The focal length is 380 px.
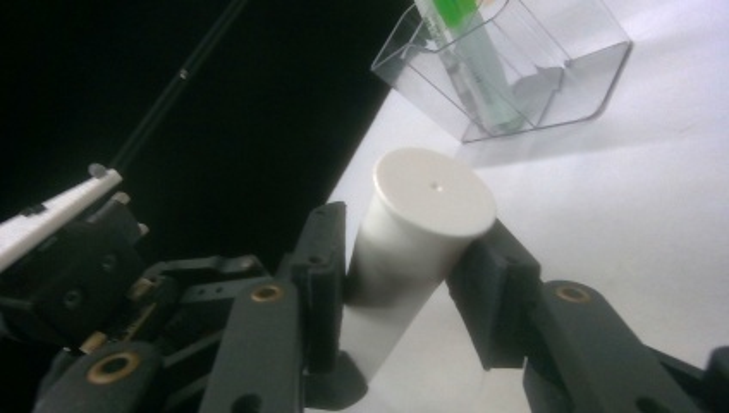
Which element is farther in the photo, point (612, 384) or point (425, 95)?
point (425, 95)

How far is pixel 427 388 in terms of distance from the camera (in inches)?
8.20

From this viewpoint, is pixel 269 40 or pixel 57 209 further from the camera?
pixel 269 40

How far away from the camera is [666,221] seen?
0.500 ft

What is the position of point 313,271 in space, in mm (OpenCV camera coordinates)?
(-9, 12, 69)

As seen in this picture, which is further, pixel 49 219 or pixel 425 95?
pixel 425 95

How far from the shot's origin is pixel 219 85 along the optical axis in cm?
113.4

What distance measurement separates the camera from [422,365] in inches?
8.70

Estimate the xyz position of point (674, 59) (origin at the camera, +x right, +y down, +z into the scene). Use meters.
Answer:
(0.160, -0.076, 0.191)

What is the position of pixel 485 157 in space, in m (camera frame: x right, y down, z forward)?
(0.092, -0.037, 0.282)

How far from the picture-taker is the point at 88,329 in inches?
5.76

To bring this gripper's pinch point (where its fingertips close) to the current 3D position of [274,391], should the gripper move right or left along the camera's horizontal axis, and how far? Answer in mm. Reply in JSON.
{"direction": "left", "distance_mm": 20}

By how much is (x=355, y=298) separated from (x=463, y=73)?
0.597 ft

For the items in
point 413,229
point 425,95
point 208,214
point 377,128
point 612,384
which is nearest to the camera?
point 612,384

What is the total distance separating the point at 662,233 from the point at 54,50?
1365 millimetres

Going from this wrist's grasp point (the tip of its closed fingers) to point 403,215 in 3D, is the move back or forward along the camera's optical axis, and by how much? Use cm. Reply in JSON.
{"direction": "back", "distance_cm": 3.8}

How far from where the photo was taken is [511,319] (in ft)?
0.230

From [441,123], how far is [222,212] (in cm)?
98.2

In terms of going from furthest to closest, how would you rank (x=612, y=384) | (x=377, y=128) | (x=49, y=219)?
(x=377, y=128) → (x=49, y=219) → (x=612, y=384)

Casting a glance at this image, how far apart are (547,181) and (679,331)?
0.349 ft

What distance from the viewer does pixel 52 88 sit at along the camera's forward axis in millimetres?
1017

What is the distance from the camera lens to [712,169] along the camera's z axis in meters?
0.148

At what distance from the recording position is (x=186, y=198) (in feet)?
3.666

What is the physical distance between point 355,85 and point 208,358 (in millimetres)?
1272

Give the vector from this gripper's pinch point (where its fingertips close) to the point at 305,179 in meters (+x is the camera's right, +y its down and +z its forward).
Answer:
(-0.201, -0.094, 1.114)

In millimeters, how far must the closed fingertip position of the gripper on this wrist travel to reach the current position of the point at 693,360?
109

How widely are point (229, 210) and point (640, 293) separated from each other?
3.737ft
